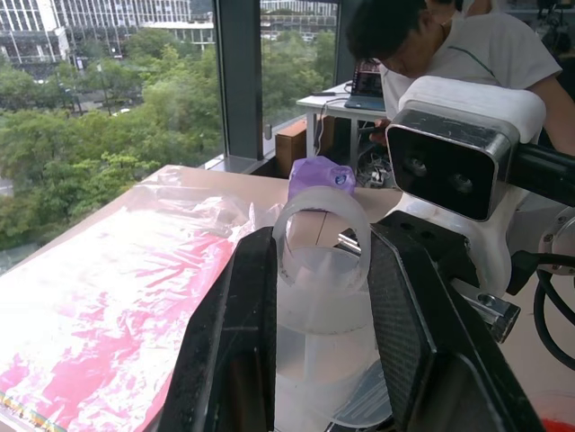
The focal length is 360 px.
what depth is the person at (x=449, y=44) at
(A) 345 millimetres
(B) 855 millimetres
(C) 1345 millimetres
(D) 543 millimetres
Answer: B
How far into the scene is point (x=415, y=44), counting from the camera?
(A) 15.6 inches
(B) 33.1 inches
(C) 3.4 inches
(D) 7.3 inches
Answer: B
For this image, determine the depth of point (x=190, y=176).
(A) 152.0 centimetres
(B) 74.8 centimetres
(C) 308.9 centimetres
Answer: B
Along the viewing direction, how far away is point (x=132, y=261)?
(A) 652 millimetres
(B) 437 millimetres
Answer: B
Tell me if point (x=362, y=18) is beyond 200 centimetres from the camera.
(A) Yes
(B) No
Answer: B
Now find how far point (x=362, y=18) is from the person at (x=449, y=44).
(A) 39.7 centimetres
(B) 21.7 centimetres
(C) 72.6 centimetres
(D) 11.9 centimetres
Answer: B
